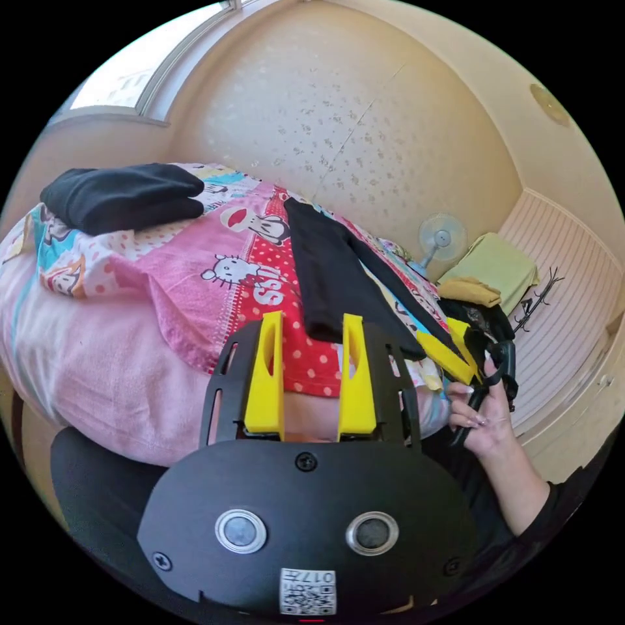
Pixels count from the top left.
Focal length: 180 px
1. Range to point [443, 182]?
1.47m
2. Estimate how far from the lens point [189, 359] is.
0.13m
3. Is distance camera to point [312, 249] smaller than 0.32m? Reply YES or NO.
NO
